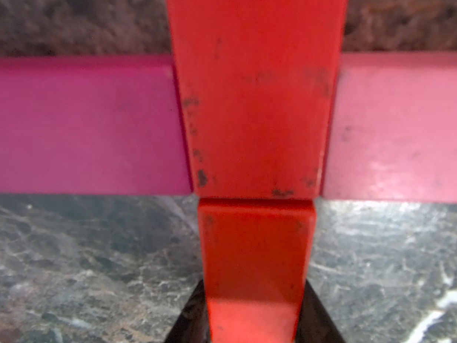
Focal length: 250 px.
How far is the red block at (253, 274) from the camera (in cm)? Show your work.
Real size ~ 2.8 cm
Edge pixels: (204, 274), (306, 275)
Size in pixels = sqrt((306 - 204)**2 + (275 - 274)**2) = 102 px
Distance = focal length * real size / size in pixels = 250 * 2.8 / 102 = 6.9 cm
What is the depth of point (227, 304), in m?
0.076
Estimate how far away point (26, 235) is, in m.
0.090
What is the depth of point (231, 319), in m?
0.080
